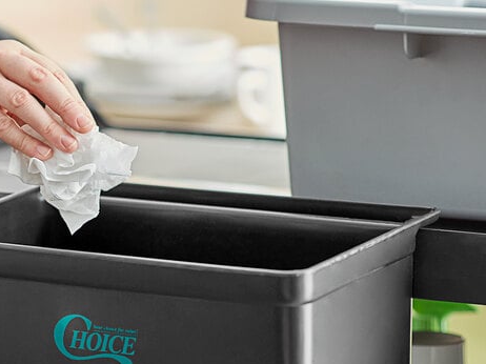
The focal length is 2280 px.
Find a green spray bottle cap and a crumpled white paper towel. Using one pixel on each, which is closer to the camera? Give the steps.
Green spray bottle cap: at (434, 314), depth ≈ 193.5 cm
Crumpled white paper towel: at (77, 174), depth ≈ 169.2 cm
Comparison: 169.2 < 193.5
Answer: crumpled white paper towel
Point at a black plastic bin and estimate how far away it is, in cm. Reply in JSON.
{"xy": [173, 341], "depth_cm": 162.0}
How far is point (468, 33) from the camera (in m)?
1.637
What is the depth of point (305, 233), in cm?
176.4
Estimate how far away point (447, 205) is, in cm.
172.5
